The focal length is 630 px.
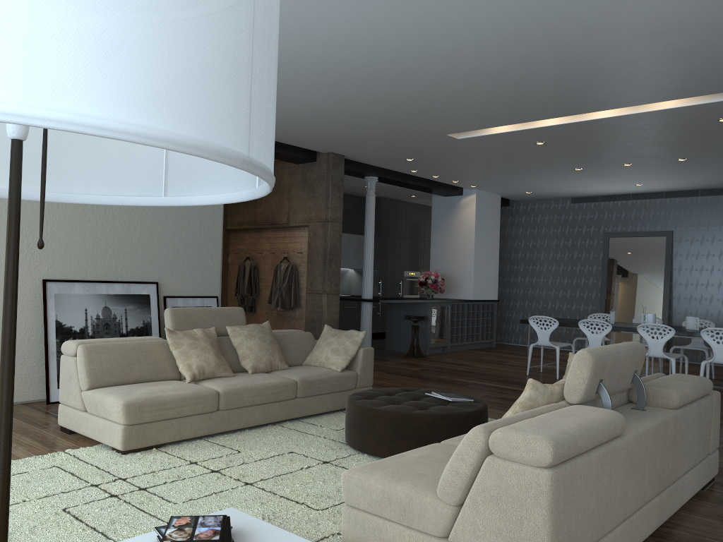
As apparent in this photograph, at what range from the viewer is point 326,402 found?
5.55 m

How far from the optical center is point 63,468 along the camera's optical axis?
12.5 ft

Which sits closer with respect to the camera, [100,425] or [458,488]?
[458,488]

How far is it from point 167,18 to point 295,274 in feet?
28.1

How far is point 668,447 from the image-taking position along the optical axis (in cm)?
321

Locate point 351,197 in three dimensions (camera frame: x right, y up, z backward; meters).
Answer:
(-0.21, 1.52, -13.00)

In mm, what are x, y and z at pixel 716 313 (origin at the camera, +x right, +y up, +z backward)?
(5991, -720, -10552)

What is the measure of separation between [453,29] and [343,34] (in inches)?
31.0

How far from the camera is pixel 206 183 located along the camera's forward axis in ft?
3.76

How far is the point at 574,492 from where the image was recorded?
90.9 inches

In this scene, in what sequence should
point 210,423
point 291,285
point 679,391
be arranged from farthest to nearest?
point 291,285, point 210,423, point 679,391

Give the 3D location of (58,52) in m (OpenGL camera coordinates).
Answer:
(-0.27, 0.20, -0.57)

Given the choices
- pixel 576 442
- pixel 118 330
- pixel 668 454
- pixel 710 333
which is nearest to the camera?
pixel 576 442

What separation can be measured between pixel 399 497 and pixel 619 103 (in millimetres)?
4796

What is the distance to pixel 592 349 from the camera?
2.94m

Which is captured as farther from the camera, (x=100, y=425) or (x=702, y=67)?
(x=702, y=67)

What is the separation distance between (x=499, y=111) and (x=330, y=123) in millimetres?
1896

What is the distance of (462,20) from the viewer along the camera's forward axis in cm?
420

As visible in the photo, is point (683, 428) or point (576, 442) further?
point (683, 428)

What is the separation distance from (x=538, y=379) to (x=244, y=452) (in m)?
5.06

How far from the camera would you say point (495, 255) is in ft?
40.0

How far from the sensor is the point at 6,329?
84cm

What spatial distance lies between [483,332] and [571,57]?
779cm
